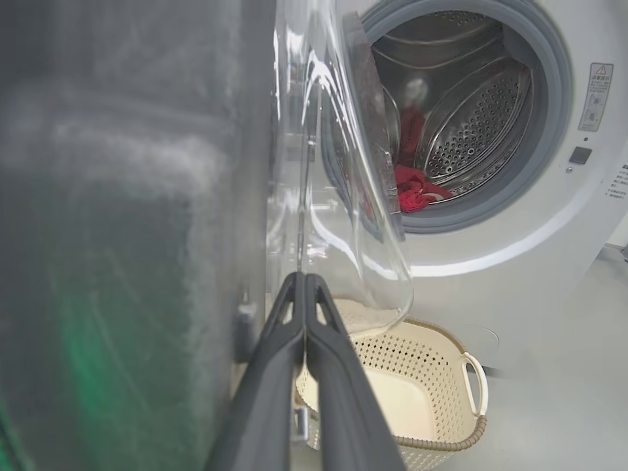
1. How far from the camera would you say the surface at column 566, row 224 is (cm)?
About 41.5 cm
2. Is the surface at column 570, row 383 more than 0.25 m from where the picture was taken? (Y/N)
Y
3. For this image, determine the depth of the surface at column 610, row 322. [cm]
About 78.3 cm
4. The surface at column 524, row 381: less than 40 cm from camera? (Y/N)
N
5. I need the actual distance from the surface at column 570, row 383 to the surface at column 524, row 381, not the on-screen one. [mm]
About 103 mm
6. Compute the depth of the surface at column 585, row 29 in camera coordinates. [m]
About 0.311 m
